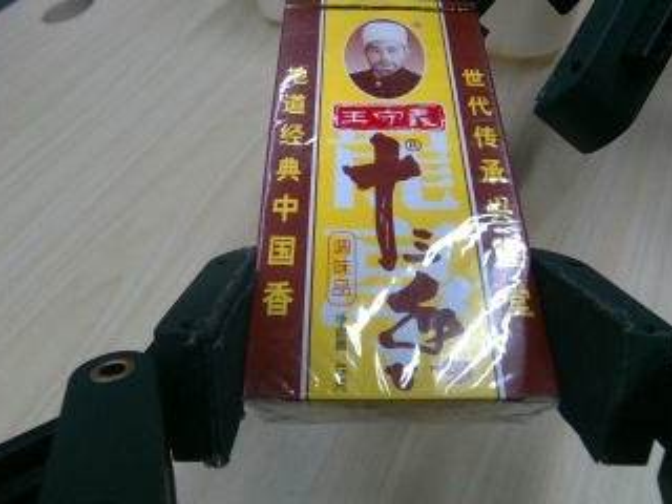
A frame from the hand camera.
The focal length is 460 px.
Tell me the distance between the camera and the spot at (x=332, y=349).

7.7cm

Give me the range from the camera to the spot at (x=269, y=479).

15.8cm

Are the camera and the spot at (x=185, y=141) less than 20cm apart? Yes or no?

no

